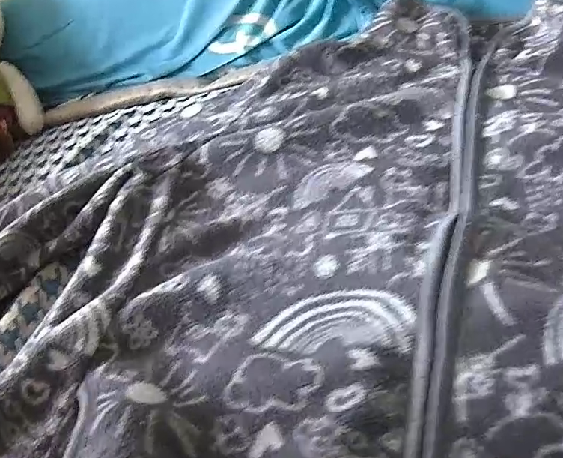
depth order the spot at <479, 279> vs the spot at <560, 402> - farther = spot at <479, 279>
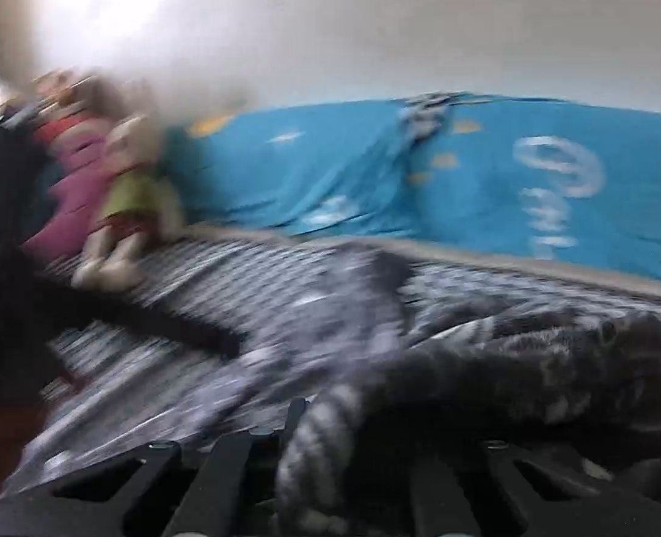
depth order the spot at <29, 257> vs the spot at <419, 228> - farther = spot at <419, 228>
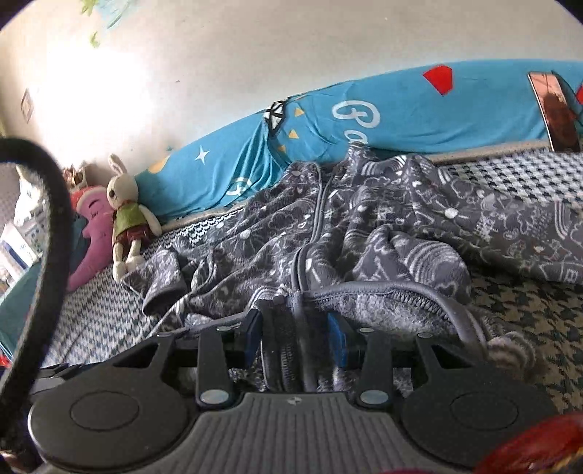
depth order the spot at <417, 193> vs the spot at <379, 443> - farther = spot at <417, 193>
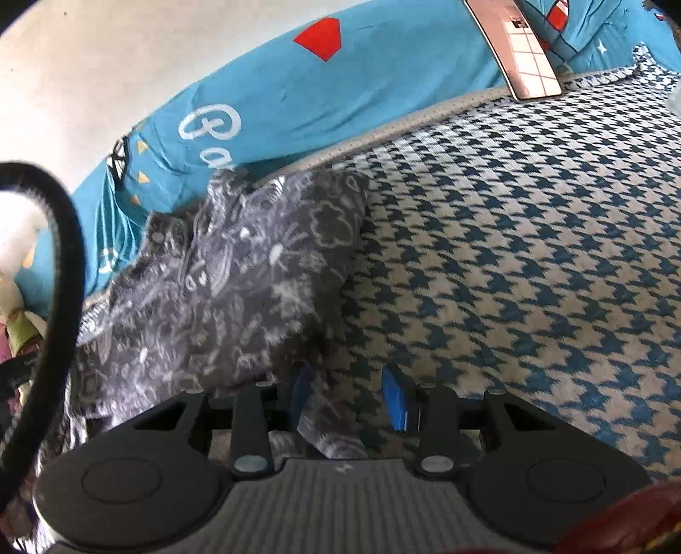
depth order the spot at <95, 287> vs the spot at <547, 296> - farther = spot at <95, 287>
